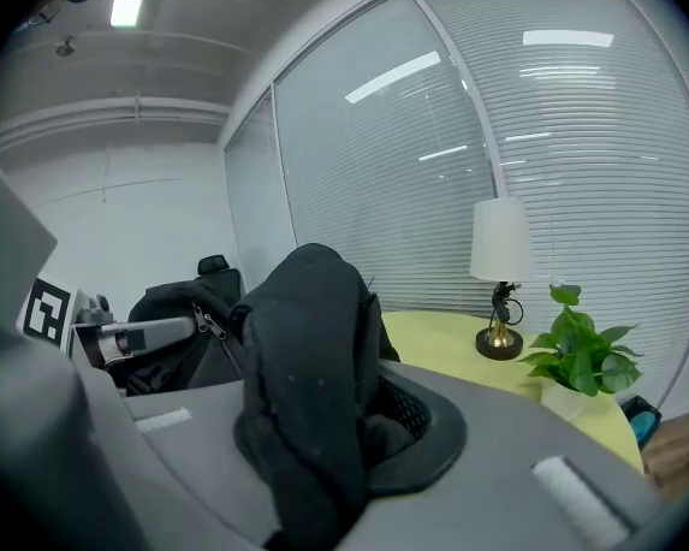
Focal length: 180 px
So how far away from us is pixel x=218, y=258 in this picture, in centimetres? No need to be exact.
approx. 178 centimetres

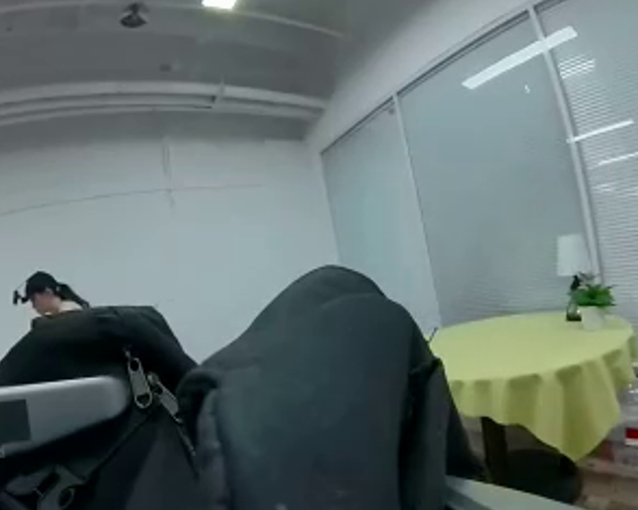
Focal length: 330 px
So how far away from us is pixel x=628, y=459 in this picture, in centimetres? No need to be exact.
approx. 90 centimetres

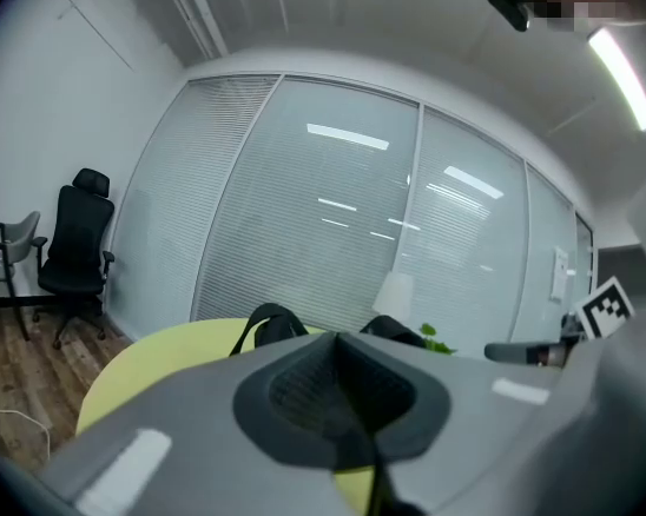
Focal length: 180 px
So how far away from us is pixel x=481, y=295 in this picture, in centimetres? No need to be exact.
approx. 92 centimetres

